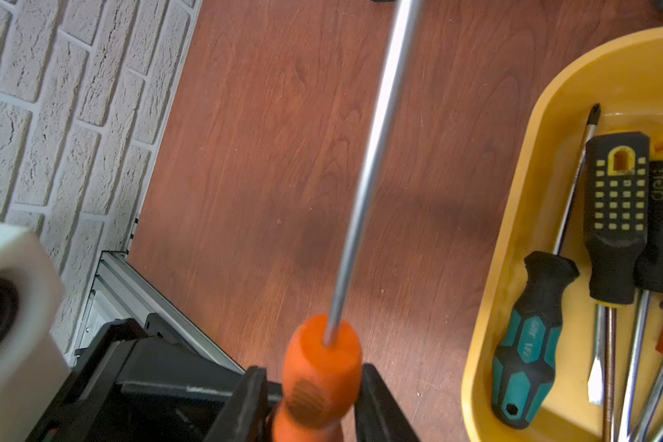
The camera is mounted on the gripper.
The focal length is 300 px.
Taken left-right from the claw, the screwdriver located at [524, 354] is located 132 mm right.
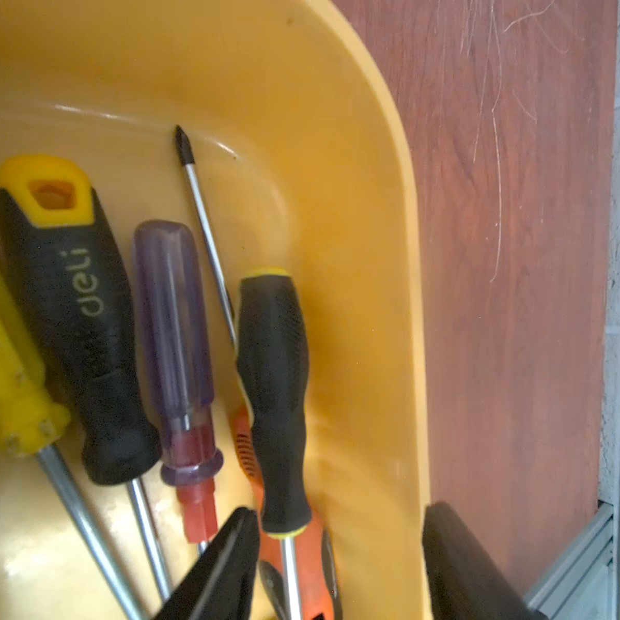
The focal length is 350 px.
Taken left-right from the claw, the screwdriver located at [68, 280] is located 72 mm left.
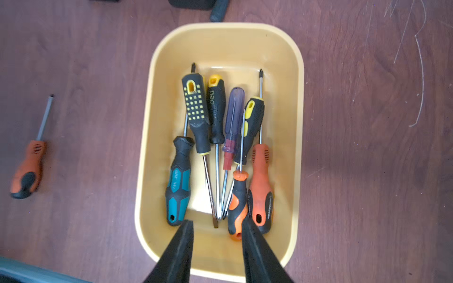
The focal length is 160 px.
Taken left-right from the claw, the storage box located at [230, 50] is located 12 mm right.
